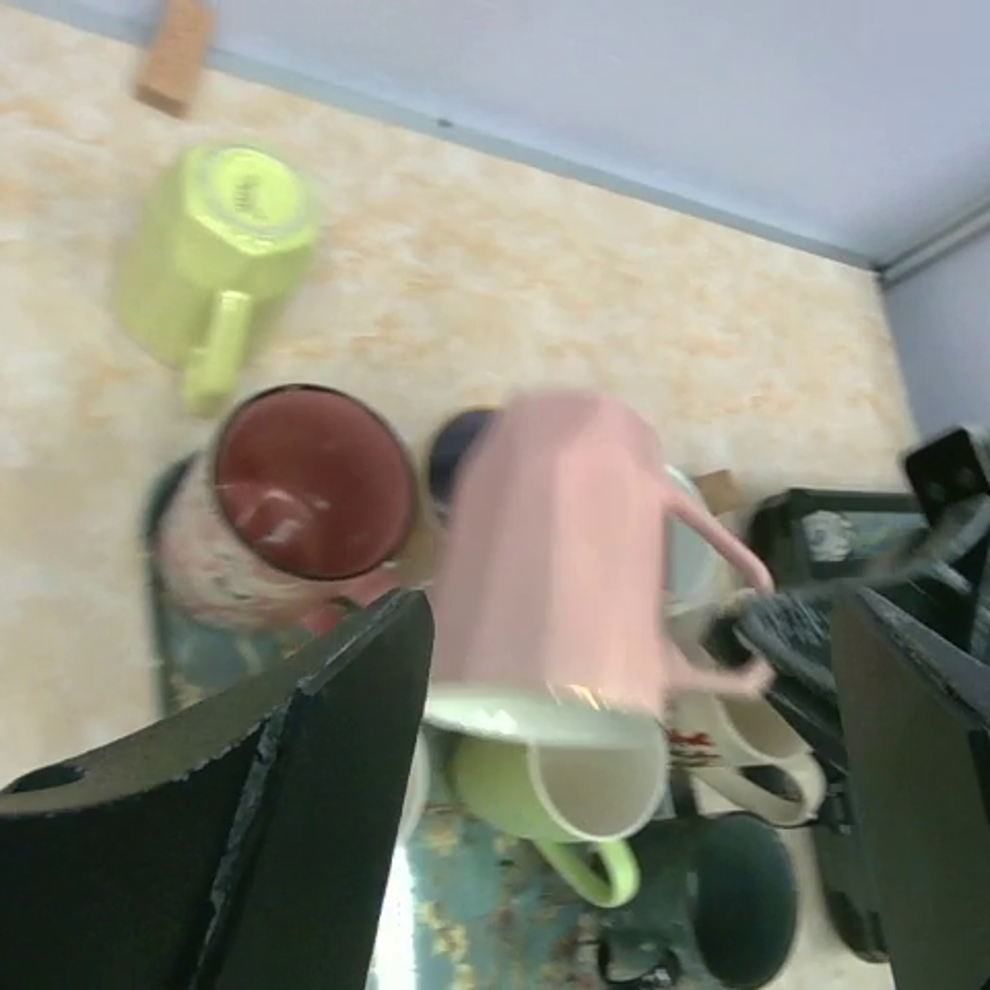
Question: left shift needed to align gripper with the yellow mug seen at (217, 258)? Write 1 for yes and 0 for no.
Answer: 1

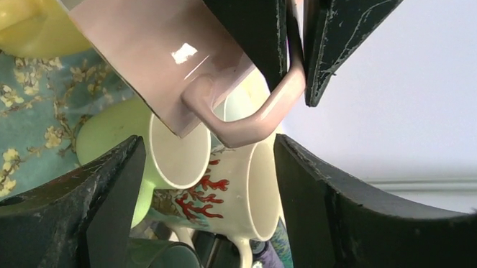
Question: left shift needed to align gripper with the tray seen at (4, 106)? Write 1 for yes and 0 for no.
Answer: 1

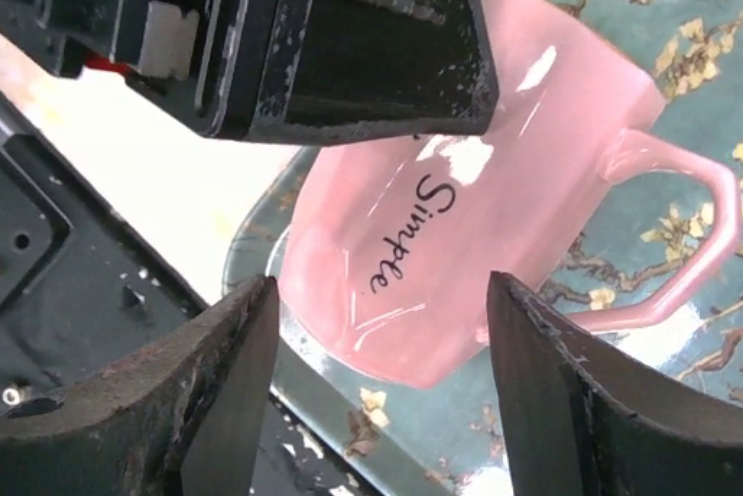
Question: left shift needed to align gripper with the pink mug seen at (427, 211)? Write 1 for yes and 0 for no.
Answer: 0

